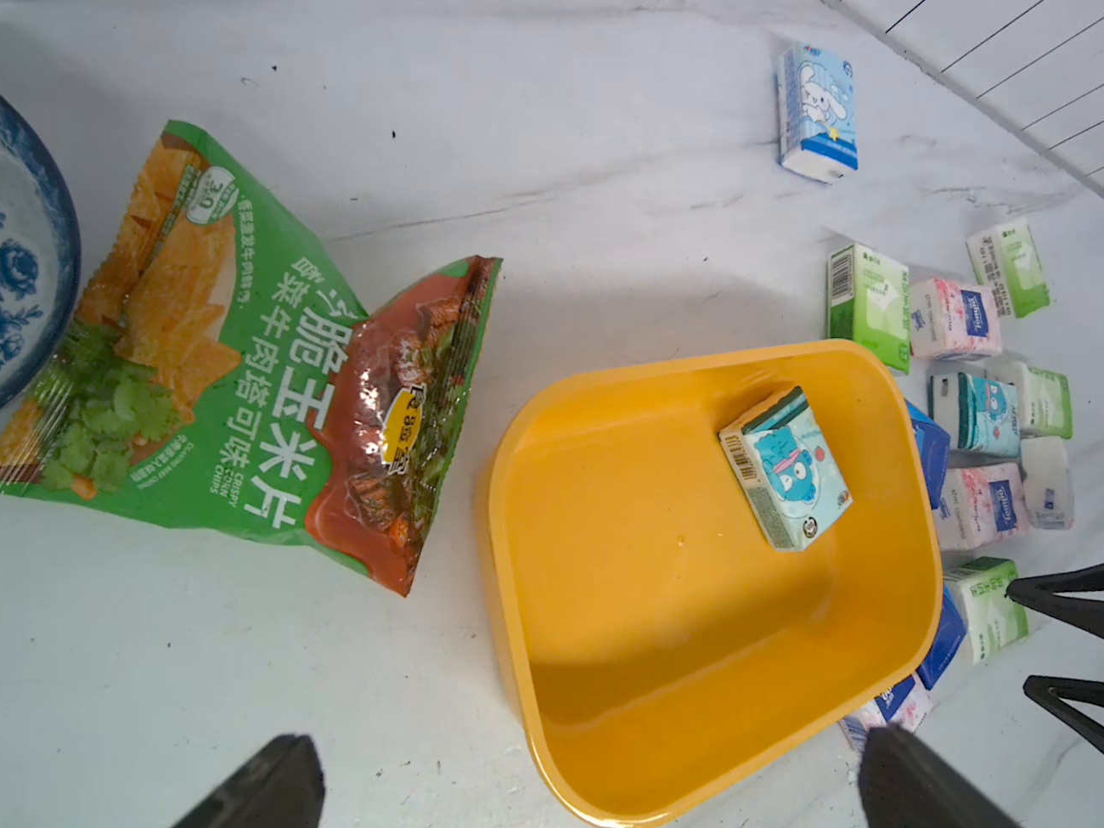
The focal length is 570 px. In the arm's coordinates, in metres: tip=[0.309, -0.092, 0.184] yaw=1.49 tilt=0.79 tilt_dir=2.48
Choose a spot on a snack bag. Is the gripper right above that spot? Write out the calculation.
Snack bag: pixel (249, 412)
Where the gripper would land: (382, 623)
Offset right in the picture ≈ -0.054 m
Offset up in the picture ≈ 0.071 m
Picture right, in the arm's axes = (cos(yaw), sin(yaw)) = (cos(1.49), sin(1.49)) = (0.081, 0.997)
Picture up, in the arm's axes = (-sin(yaw), cos(yaw)) = (-0.997, 0.081)
Move = offset right · picture right + offset up · picture up = -0.054 · (0.081, 0.997) + 0.071 · (-0.997, 0.081) = (-0.075, -0.048) m
Target = tip + move = (0.309, -0.092) + (-0.075, -0.048) = (0.234, -0.140) m
Distance to move = √((-0.075)² + (-0.048)²) = 0.089 m
Lined up (within 0.02 m)? 0.089 ≥ 0.02, so no
